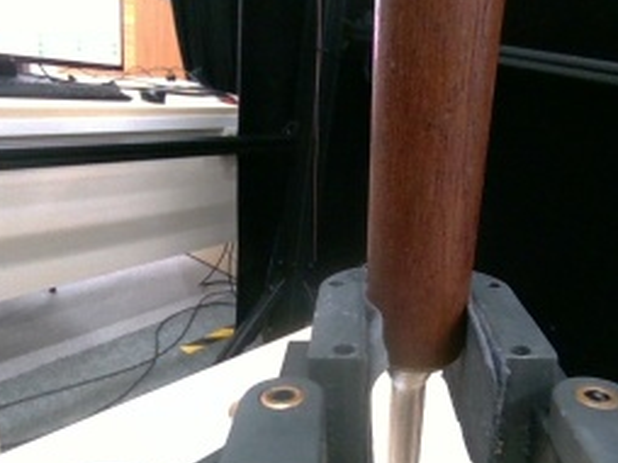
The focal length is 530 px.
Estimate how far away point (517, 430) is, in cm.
7.9
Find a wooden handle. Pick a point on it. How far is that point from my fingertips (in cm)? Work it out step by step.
Where the fingertips would meet: at (405, 315), depth ≈ 11.4 cm
Wooden handle: at (436, 28), depth ≈ 7.4 cm
Forward = object depth - fingertip depth = 7.4 - 11.4 = -4.0 cm
Right of the fingertips ≈ 0.1 cm
Down from the fingertips ≈ -4.3 cm
Total distance = √(forward² + right² + down²) = √((-4.0)² + 0.1² + (-4.3)²) = 5.9 cm
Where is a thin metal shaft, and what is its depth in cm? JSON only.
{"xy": [407, 381], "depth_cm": 10.1}
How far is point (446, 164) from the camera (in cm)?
8.1
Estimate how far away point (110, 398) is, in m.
1.461
